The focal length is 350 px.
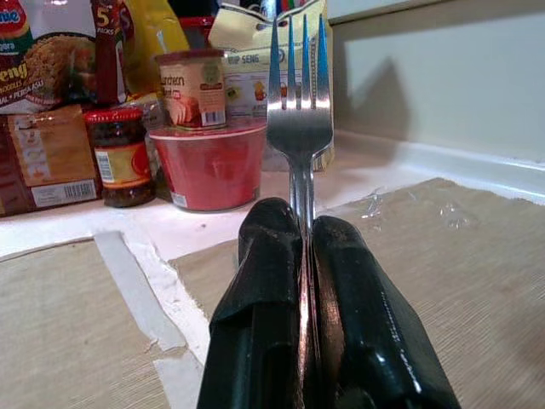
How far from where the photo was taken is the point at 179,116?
1.289 ft

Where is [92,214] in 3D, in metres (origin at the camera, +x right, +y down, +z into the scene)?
(-0.215, 0.013, 0.408)

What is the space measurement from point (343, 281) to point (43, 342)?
215mm

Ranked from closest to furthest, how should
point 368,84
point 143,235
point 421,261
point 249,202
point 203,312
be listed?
point 203,312 → point 421,261 → point 143,235 → point 249,202 → point 368,84

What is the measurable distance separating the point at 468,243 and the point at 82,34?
1.465ft

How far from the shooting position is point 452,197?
15.33 inches

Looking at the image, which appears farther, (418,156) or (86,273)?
(418,156)

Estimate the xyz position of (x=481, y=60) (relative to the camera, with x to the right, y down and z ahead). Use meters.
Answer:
(0.237, -0.165, 0.398)

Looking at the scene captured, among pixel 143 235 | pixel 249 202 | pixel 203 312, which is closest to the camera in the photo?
pixel 203 312

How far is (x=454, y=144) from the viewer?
0.453 meters

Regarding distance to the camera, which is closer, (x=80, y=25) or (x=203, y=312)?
(x=203, y=312)

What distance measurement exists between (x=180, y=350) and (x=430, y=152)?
0.415m

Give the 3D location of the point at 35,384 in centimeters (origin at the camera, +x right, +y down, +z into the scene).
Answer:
(-12.1, 9.1, 17.6)

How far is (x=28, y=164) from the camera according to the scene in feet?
1.315

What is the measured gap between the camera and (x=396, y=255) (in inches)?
10.91

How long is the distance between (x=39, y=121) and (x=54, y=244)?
0.515 feet

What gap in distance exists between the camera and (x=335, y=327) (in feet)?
0.198

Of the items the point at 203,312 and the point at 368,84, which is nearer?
the point at 203,312

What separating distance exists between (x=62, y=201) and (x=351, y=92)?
45.9 cm

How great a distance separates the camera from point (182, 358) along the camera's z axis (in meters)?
0.189

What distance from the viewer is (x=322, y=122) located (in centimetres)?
12.9

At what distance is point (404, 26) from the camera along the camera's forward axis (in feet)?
1.544

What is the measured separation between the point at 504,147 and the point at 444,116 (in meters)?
0.085
